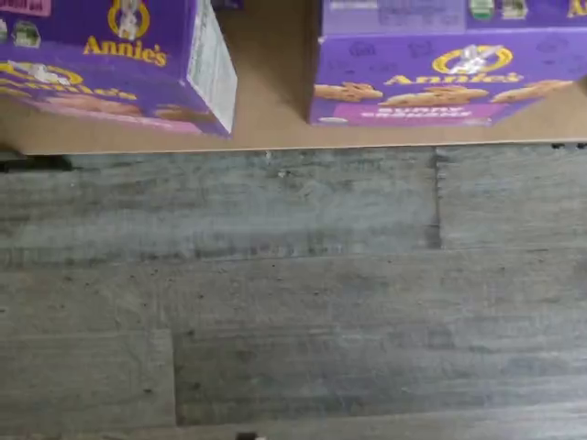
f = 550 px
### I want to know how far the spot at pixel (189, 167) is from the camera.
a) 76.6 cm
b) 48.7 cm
b

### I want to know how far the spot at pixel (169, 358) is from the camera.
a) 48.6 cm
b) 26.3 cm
a

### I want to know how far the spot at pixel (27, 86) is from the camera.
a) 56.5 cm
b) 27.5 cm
b

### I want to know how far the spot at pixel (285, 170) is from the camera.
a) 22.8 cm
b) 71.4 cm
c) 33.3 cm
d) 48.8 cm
d

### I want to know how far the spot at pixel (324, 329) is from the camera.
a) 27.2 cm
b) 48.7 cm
b

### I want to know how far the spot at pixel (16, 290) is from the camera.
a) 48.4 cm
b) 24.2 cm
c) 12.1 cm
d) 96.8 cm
a

